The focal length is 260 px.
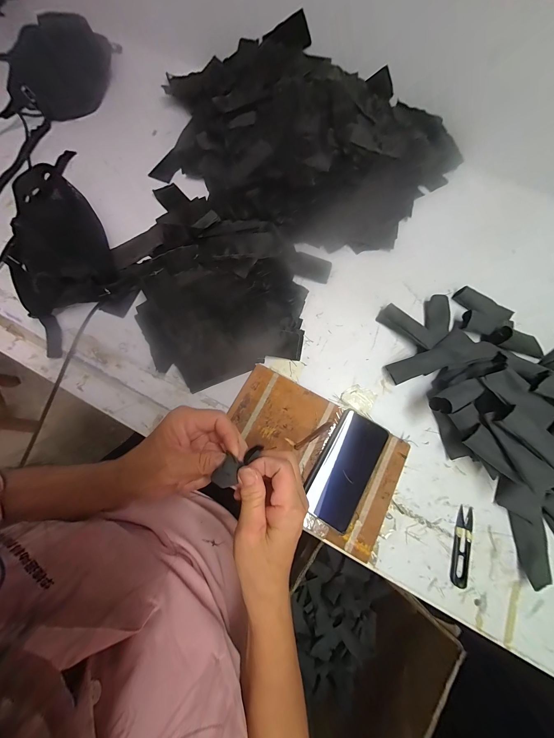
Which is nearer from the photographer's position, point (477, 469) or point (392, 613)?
point (477, 469)

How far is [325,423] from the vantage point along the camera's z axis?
406 mm

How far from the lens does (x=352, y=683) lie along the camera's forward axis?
669 mm

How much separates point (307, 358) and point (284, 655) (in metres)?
0.349

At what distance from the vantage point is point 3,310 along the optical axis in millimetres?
464

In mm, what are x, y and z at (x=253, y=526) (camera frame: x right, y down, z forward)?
(-18, 122, 202)

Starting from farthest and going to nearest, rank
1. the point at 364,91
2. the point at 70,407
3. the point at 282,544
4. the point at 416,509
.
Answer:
the point at 70,407, the point at 364,91, the point at 416,509, the point at 282,544

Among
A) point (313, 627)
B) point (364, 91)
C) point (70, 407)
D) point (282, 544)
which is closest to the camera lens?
point (282, 544)

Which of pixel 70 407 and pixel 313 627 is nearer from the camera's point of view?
pixel 313 627

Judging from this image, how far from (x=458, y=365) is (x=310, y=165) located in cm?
45.1

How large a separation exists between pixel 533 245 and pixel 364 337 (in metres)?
0.444

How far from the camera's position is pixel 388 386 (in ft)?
1.443

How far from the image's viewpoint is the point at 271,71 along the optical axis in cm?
54.6

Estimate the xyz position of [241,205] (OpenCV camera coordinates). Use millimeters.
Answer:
(-68, -317, 504)

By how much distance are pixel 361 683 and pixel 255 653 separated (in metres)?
0.759

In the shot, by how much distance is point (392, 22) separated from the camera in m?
0.504

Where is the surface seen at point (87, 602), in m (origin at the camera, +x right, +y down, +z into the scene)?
(-0.145, 0.179, 0.200)

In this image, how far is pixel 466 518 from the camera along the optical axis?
0.378 metres

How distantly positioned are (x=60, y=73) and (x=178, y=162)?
1.096ft

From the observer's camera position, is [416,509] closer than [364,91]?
Yes

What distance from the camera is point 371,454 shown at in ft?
1.276

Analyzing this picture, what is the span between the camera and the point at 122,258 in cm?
50.7

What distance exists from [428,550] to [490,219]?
663 mm
